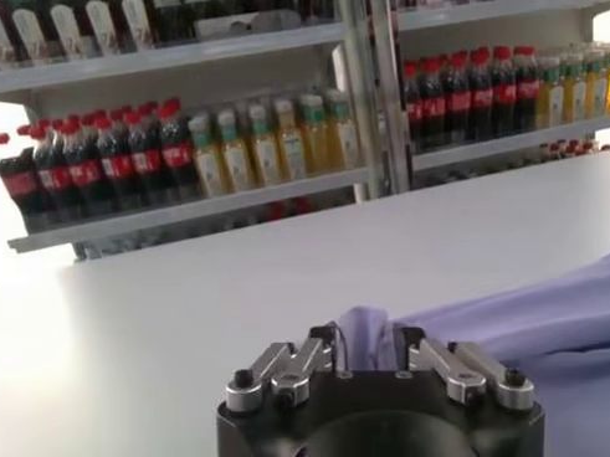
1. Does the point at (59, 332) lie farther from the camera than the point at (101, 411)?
yes
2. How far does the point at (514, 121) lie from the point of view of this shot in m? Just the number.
1.142
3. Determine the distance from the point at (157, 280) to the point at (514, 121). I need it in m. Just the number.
1.096
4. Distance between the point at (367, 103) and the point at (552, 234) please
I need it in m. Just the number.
0.722
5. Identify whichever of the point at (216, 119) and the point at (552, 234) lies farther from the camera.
point at (216, 119)
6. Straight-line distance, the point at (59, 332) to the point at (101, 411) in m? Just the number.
0.144
